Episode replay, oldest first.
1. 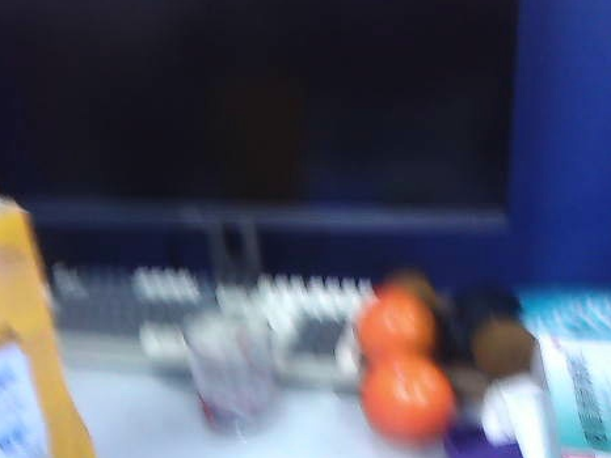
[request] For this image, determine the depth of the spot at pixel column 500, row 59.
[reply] approximately 48.3cm
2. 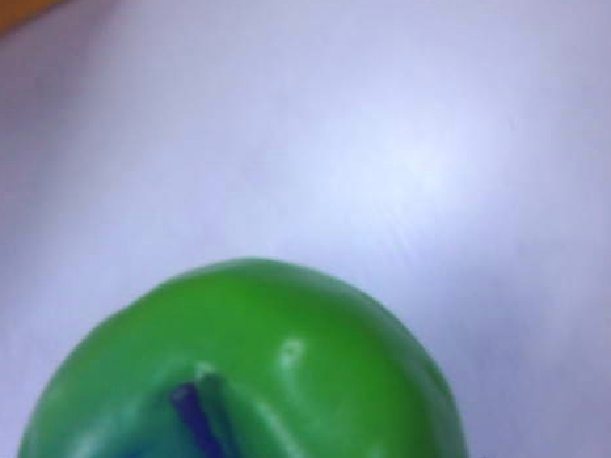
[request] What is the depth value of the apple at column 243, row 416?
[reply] approximately 8.2cm
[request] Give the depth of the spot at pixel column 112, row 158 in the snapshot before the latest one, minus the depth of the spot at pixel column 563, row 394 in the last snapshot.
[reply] 46.8cm
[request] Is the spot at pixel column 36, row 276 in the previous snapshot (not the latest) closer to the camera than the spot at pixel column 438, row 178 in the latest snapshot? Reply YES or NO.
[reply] NO
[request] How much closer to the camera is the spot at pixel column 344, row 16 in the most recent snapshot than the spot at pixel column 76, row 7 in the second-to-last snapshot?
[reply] 37.3cm
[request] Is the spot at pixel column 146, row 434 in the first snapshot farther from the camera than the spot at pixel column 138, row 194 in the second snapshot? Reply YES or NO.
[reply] YES
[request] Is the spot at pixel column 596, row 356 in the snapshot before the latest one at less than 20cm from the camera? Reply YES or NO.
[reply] NO
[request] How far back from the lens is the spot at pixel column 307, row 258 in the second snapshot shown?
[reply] approximately 16.8cm
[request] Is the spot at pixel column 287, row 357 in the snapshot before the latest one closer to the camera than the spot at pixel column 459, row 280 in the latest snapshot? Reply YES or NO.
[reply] NO
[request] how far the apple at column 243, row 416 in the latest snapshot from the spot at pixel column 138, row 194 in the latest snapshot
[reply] approximately 11.5cm
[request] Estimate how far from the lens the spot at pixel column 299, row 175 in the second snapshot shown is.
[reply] approximately 17.6cm
